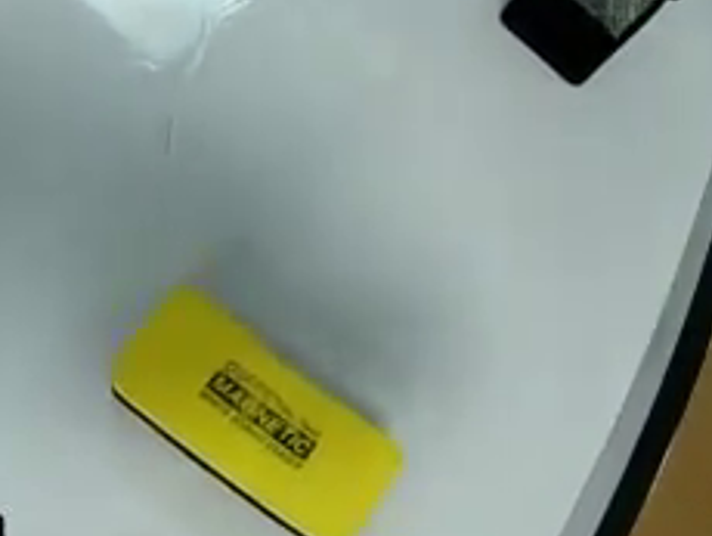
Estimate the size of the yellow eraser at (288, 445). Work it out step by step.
Actual span ≈ 10.7 cm
Edges: (140, 330), (370, 509)
Apparent span = √((370 - 140)² + (509 - 330)²) = 291 px
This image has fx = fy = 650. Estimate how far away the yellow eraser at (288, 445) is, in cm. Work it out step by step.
Depth = focal length × actual span / apparent span = 650 × 10.7 / 291 = 23.9 cm
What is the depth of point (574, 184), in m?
0.368
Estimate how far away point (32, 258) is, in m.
0.247
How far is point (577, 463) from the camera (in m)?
0.295
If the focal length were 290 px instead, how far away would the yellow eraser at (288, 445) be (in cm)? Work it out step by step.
Depth = focal length × actual span / apparent span = 290 × 10.7 / 291 = 10.7 cm
